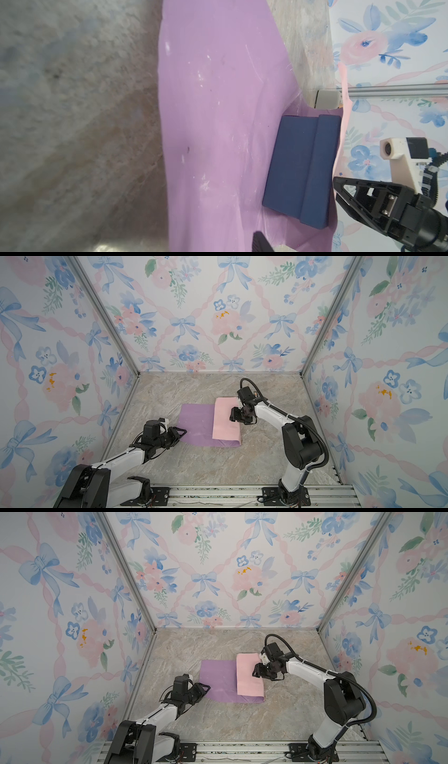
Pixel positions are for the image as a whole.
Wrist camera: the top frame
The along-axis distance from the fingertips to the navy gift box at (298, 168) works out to 126mm.
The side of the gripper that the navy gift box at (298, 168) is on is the right.
